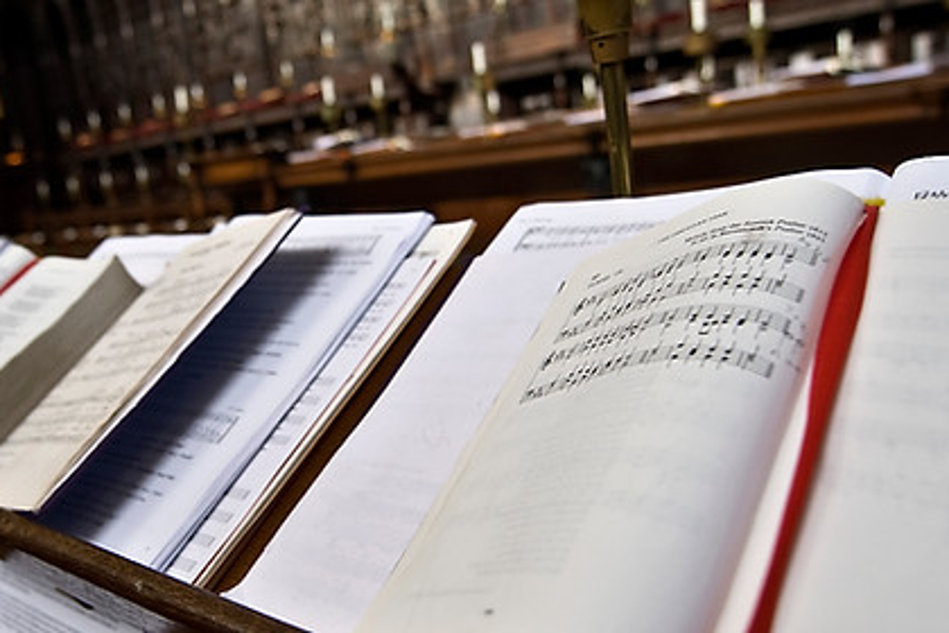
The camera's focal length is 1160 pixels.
<question>What's the distance to the sheet music page at pixel x=231, y=389 from the camera position?</question>
<answer>The camera is 681 mm from the sheet music page at pixel x=231, y=389.</answer>
